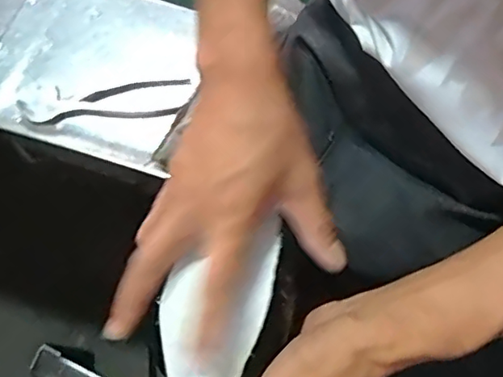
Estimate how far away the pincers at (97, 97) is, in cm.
65.3
